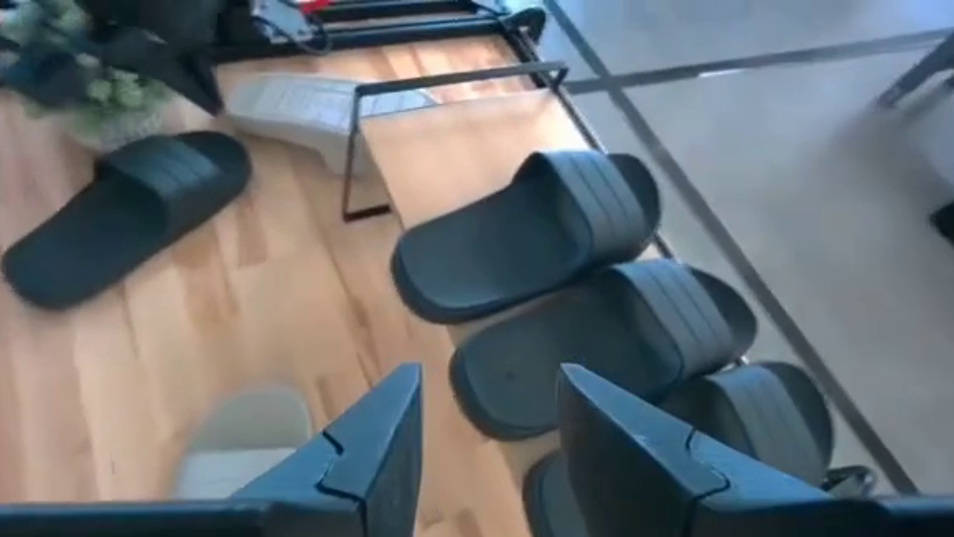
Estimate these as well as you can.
[INFO] farther from lens, the grey slide at x=654, y=323 or the black slide at x=170, y=178: The black slide.
[INFO] length (the black slide at x=170, y=178): 23.3 centimetres.
[INFO] the grey slide at x=654, y=323 distance from the black slide at x=170, y=178: 42.3 centimetres.
